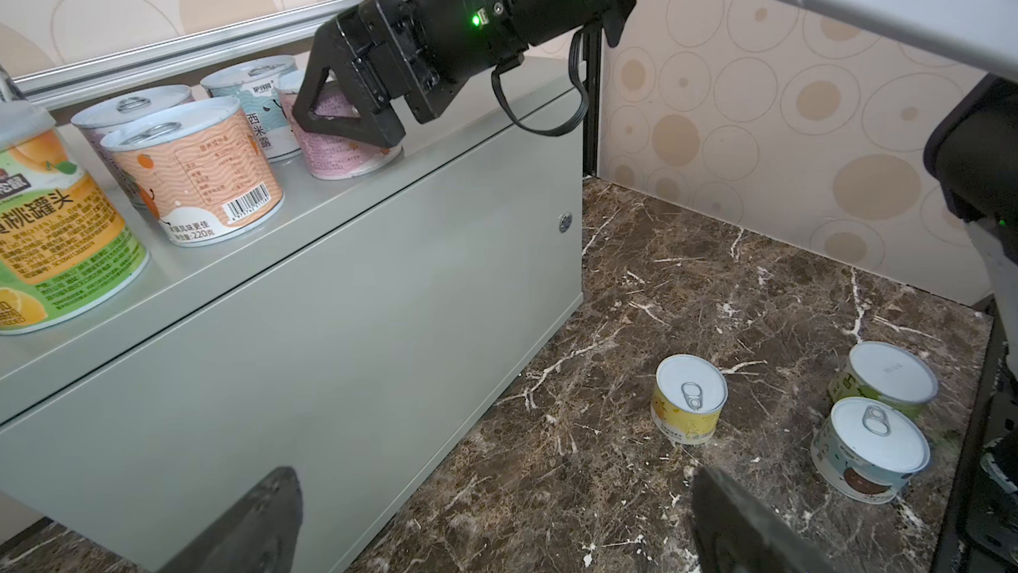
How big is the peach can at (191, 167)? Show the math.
Real size ≈ 8.5 cm
Opposite edges: (164, 111), (226, 238)
Size in pixels = √((226 - 164)² + (238 - 111)²) = 141 px
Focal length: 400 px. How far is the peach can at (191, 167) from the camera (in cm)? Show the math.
Depth = focal length × real size / size in pixels = 400 × 8.5 / 141 = 24.1 cm
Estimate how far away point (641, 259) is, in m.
0.72
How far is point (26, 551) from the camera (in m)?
0.48
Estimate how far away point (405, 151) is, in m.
0.32
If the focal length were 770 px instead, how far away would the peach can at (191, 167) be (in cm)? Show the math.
Depth = focal length × real size / size in pixels = 770 × 8.5 / 141 = 46.4 cm
